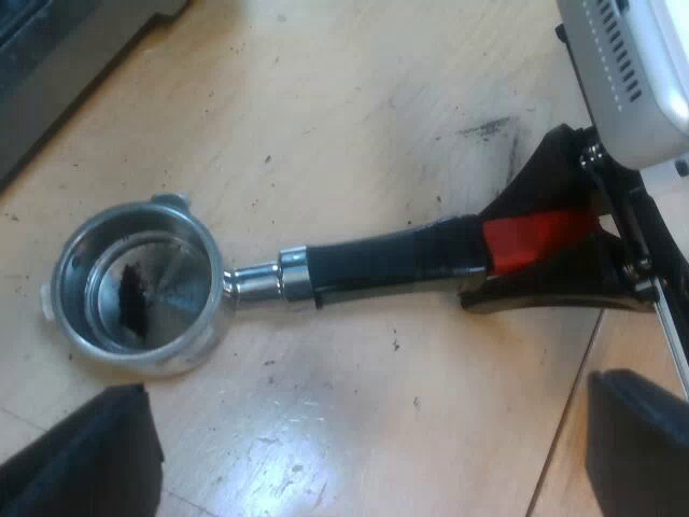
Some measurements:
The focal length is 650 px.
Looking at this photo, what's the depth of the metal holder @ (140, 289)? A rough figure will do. 25 cm.
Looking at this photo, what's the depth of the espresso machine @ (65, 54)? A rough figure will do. 25 cm.
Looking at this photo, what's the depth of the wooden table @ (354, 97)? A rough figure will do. 33 cm.
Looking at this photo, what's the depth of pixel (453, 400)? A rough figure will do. 28 cm.
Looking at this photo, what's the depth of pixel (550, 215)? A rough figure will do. 25 cm.
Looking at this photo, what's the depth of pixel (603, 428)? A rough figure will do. 11 cm.
